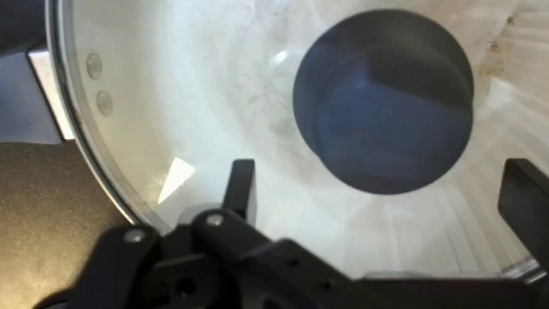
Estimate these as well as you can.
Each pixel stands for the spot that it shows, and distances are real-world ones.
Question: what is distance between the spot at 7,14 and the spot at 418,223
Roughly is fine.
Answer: 27 cm

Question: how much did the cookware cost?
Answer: i can't tell the price from the photo.

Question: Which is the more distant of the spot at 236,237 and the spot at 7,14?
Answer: the spot at 7,14

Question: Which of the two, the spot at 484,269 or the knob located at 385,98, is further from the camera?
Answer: the spot at 484,269

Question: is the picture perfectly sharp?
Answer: no, it's a bit soft

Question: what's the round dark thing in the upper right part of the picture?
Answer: it looks like the knob on a clear glass lid.

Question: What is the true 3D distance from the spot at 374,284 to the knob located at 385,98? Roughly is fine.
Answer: 6 cm

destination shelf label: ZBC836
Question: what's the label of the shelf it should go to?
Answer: the shelf label is ZBC836.

